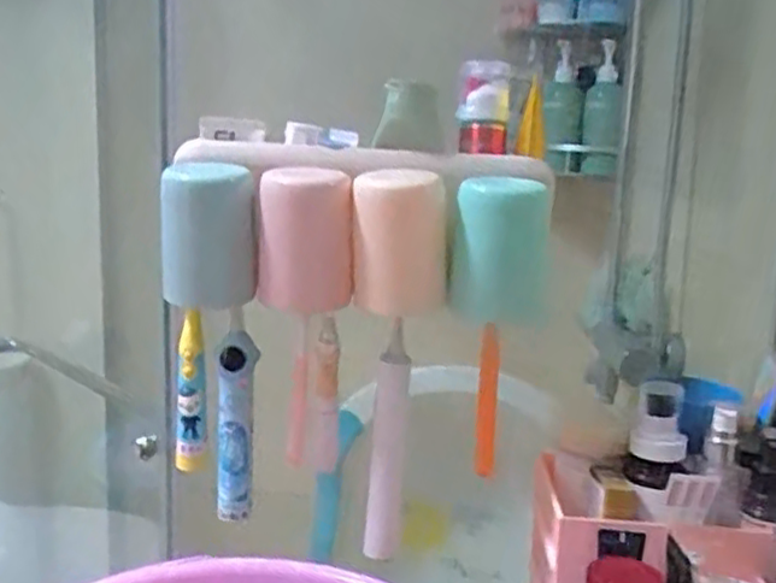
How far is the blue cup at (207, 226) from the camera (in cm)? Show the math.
Opposite edges: (206, 162), (209, 308)
Actual size ≈ 11.2 cm
Size in pixels = √((209 - 206)² + (308 - 162)²) = 146 px
Focal length ≈ 810 px
Depth = focal length · actual size / size in pixels = 810 · 11.2 / 146 = 62.1 cm
